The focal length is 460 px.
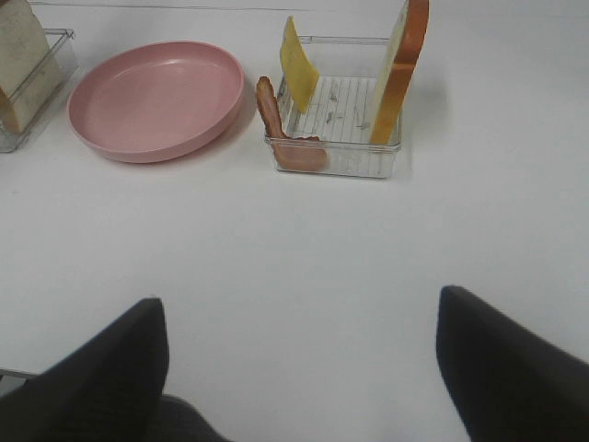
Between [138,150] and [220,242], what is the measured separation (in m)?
0.161

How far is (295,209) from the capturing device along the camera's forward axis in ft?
1.472

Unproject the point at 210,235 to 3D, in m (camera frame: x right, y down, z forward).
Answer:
(-0.081, 0.029, 0.436)

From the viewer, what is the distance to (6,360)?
1.216 feet

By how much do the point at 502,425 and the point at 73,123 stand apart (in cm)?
52.4

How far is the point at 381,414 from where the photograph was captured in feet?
1.063

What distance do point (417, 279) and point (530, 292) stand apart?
0.089 metres

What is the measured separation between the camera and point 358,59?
569 millimetres

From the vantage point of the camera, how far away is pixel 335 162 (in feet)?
1.498

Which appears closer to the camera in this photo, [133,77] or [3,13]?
[3,13]

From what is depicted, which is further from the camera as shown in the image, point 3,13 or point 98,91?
point 98,91

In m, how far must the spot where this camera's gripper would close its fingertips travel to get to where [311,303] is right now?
0.267

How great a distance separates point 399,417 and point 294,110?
33.9 centimetres

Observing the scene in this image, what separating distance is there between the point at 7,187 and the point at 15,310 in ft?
0.525

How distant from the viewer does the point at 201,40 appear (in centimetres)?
66.1

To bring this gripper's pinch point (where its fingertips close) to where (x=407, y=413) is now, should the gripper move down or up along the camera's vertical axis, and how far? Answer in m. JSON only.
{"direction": "down", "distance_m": 0.115}

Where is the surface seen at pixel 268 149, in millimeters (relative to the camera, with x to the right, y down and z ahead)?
(-30, -60, 506)

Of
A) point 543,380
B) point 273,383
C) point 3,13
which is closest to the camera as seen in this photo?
point 543,380

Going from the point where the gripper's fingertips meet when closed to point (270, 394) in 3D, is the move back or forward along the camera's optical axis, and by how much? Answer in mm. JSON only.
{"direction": "forward", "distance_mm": 218}

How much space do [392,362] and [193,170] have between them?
0.280 meters

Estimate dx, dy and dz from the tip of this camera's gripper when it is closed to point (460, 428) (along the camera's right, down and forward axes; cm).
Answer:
(11.2, 12.1, 19.4)

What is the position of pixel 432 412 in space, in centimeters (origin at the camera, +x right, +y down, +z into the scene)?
(9.5, 14.5, 32.3)

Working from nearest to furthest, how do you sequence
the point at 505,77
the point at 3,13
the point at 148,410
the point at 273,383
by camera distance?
the point at 148,410 < the point at 273,383 < the point at 3,13 < the point at 505,77

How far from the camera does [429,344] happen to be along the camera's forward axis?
0.354 meters

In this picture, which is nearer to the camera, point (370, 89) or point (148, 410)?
point (148, 410)

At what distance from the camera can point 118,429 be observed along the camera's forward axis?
0.090 metres

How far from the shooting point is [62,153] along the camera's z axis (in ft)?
1.716
